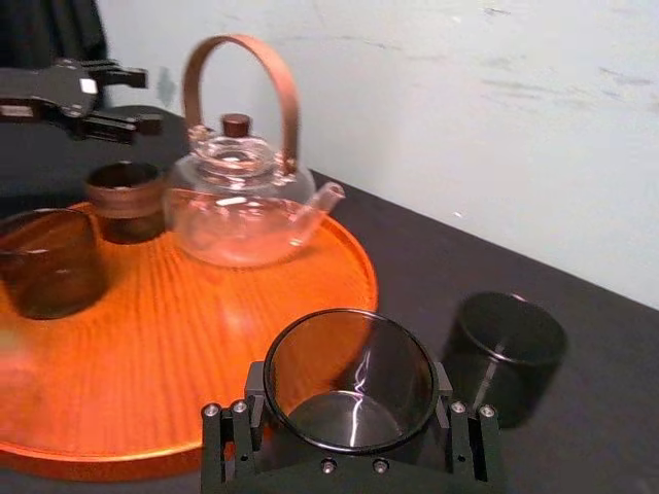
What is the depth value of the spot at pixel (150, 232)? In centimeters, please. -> roughly 39.1 cm
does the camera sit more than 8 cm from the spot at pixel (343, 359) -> yes
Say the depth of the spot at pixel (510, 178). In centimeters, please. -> roughly 42.9 cm
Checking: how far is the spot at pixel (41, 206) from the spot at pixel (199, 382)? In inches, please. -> roughly 13.1 in
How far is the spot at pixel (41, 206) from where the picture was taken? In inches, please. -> roughly 17.7 in
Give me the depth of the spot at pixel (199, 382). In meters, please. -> roughly 0.260 m
